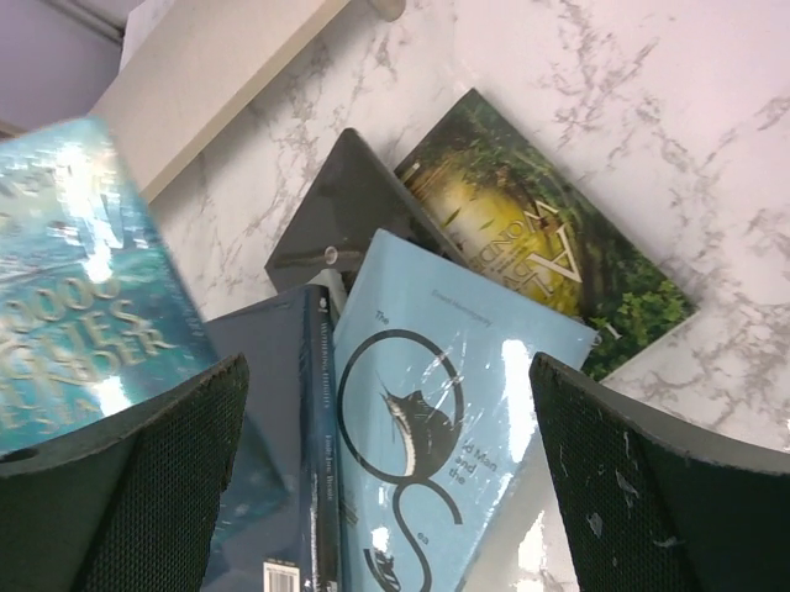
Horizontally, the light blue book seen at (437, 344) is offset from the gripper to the right.
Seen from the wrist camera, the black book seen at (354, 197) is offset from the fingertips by 2.5 cm to the left.
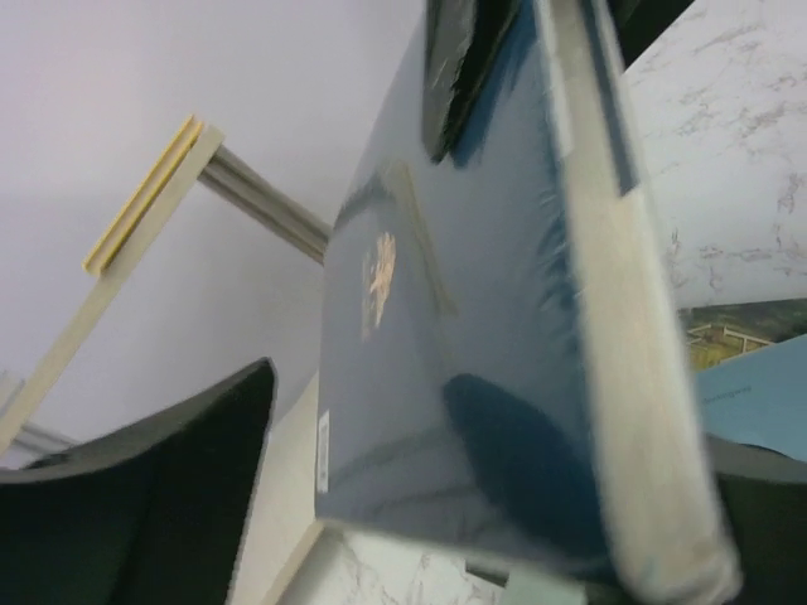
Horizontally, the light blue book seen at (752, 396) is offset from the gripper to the right.
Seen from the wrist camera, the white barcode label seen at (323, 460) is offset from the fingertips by 3.7 cm to the left.
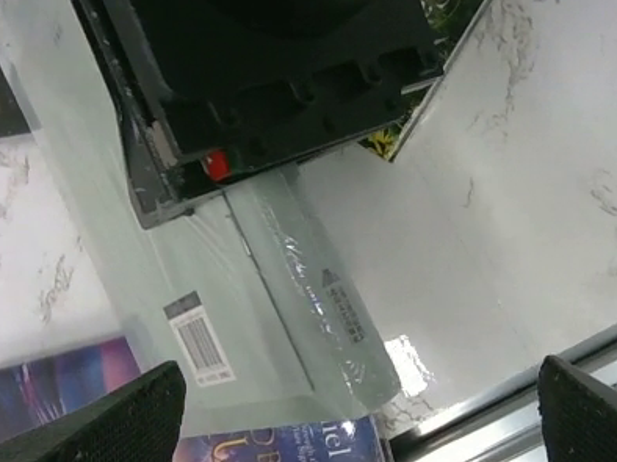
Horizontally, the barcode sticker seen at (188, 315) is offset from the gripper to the left.
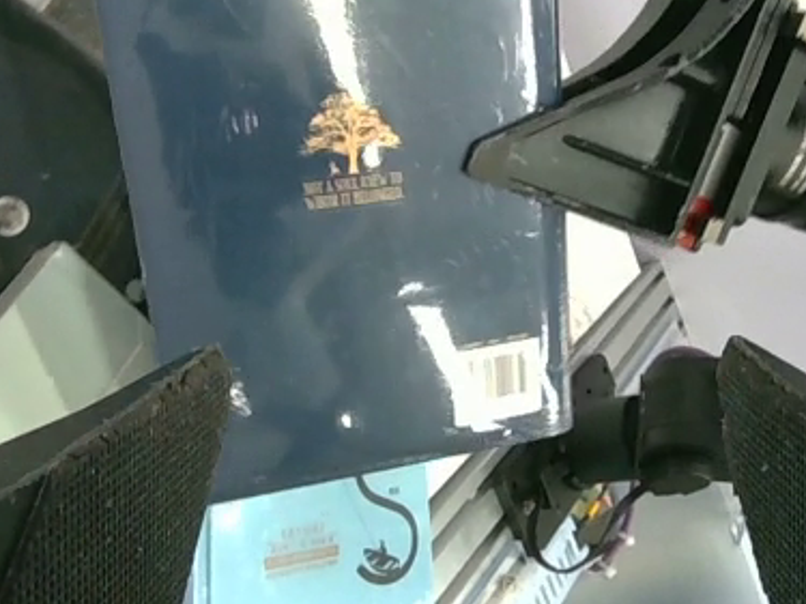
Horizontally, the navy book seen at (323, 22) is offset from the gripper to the left.
